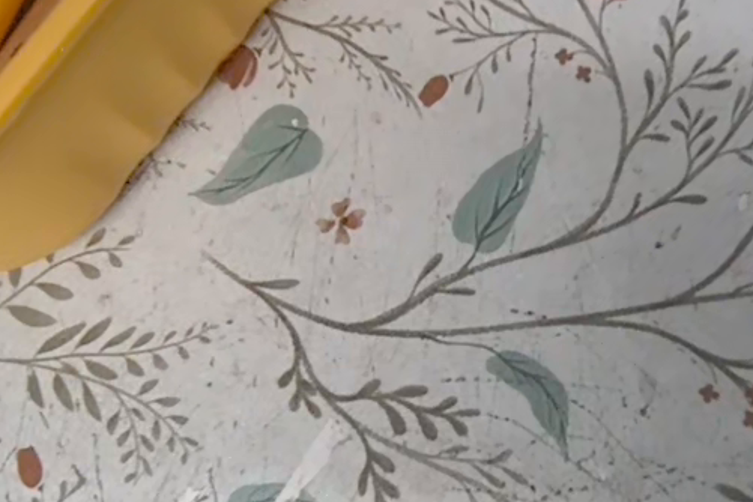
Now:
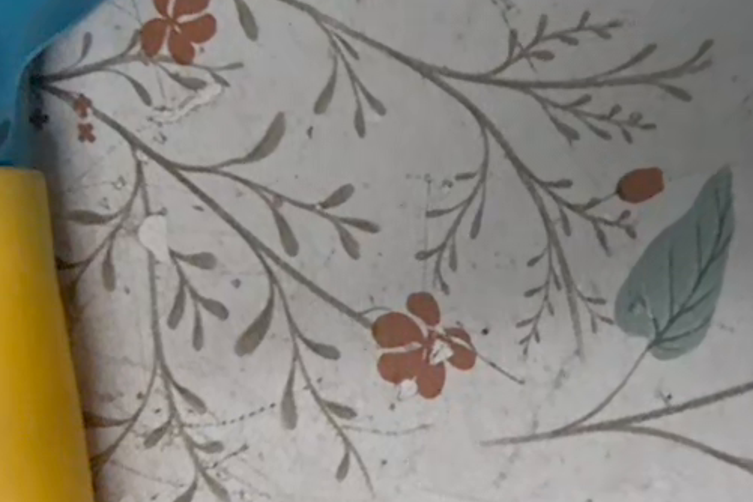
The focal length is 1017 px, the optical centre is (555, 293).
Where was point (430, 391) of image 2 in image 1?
out of view
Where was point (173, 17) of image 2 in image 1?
out of view
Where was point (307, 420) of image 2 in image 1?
out of view
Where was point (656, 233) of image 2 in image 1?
out of view
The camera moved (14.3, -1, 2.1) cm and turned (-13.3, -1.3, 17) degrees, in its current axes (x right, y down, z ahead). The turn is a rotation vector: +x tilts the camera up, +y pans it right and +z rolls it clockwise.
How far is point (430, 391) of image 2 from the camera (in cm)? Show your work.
In image 1: out of view, so can't triangulate
Estimated depth ≈ 19.5 cm
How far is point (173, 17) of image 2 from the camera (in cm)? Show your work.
In image 1: out of view, so can't triangulate
Estimated depth ≈ 20.2 cm
